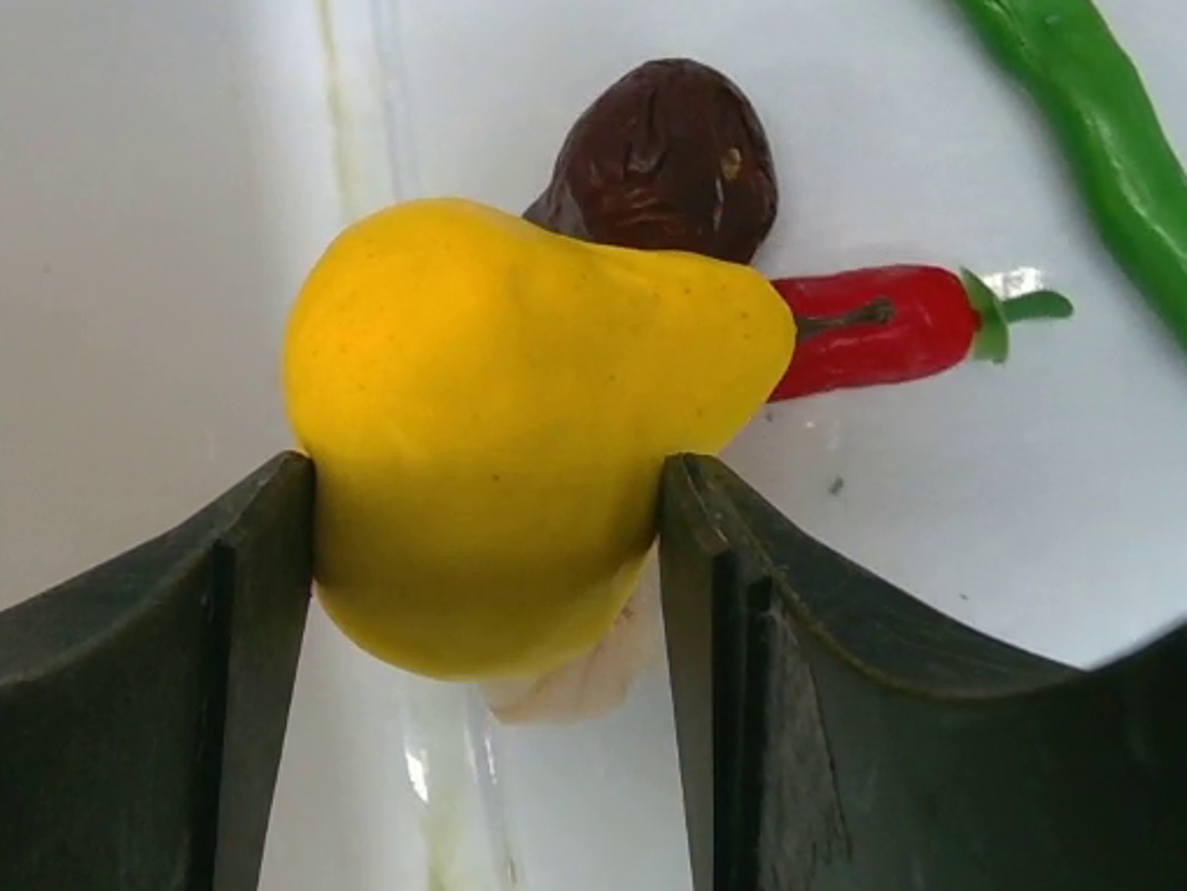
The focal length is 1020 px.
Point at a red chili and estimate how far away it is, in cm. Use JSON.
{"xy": [891, 323], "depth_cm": 20.8}
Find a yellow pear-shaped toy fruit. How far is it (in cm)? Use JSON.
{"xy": [514, 358], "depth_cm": 12.9}
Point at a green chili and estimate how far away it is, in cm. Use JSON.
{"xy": [1092, 85], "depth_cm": 20.3}
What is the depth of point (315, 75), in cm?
26.8
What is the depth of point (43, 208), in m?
0.191
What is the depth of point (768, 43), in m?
0.237
